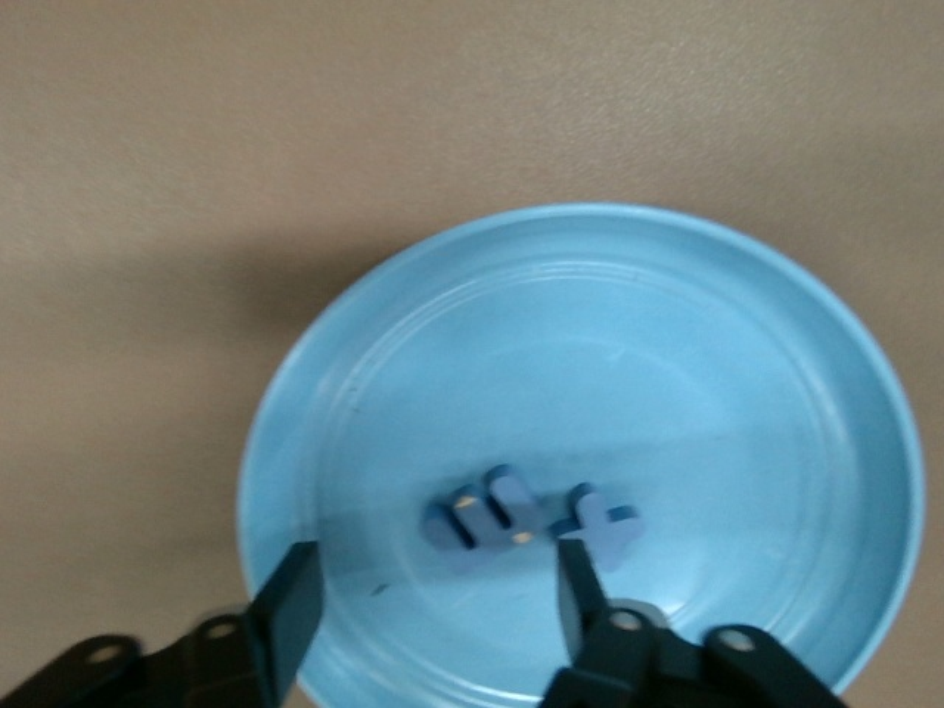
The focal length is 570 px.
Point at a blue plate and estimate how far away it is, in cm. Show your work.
Pixel: (637, 353)
Edges: (242, 470), (917, 436)
Apparent span = √((917 − 242)² + (470 − 436)²) = 676 px
Actual span ≈ 18.6 cm
Distance from the camera = focal length × actual span / apparent span = 570 × 18.6 / 676 = 15.7 cm
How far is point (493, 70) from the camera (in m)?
0.16
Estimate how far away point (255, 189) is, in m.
0.17
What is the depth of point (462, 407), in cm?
17.8
